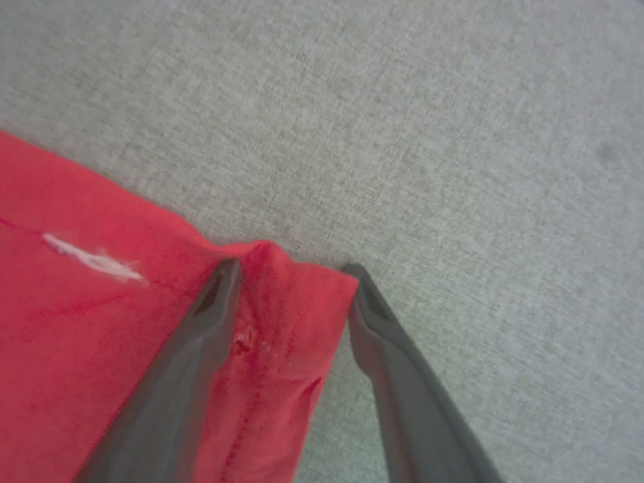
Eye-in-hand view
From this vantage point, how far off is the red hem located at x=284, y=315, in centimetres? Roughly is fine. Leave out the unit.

9

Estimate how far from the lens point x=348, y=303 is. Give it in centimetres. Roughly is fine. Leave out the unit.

9

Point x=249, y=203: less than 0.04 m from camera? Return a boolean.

false

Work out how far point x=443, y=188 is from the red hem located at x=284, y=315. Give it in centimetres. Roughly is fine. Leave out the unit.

6

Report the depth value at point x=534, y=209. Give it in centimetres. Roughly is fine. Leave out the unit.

12

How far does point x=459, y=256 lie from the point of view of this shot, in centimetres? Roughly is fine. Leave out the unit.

11

